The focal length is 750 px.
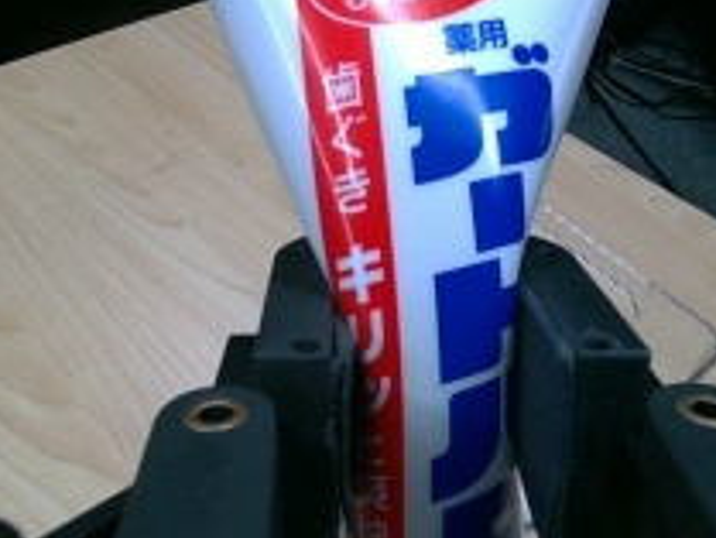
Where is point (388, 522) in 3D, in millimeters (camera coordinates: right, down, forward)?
(4, 32, 95)

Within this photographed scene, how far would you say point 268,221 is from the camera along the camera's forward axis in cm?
40.8

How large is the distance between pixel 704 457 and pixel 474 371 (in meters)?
0.03

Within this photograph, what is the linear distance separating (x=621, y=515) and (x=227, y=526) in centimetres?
4.4

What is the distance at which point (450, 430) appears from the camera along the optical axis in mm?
92

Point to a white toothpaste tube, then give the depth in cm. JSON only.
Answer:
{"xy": [436, 138], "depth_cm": 8.2}

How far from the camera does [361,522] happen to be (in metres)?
0.10

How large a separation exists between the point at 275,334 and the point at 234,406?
0.035 feet

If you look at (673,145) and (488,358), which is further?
(673,145)

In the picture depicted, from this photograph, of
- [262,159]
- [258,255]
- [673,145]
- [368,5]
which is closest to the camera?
[368,5]

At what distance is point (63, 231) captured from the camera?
0.39m

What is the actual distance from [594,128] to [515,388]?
178.8 centimetres

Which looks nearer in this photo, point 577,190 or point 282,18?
point 282,18

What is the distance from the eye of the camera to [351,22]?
79 millimetres

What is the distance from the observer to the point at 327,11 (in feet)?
0.26

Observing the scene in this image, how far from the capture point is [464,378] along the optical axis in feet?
0.29

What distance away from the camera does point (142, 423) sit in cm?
31.5

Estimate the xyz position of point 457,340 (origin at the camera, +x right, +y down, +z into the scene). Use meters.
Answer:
(0.012, 0.008, 0.088)
